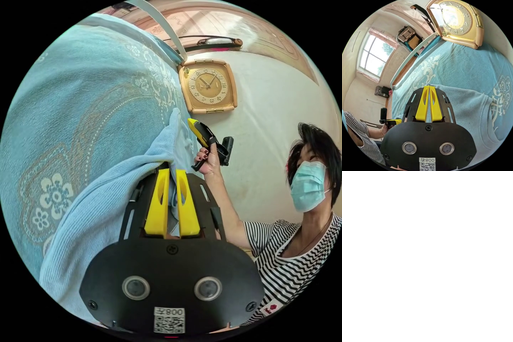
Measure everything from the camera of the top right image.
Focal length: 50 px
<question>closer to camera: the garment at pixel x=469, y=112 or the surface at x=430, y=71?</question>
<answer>The garment at pixel x=469, y=112</answer>
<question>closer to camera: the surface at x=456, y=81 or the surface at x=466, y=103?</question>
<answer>The surface at x=466, y=103</answer>
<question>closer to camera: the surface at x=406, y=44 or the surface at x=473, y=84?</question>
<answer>The surface at x=473, y=84</answer>
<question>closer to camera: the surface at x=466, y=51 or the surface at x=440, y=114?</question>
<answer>The surface at x=440, y=114</answer>
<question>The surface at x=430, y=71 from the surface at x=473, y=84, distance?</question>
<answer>0.228 m</answer>
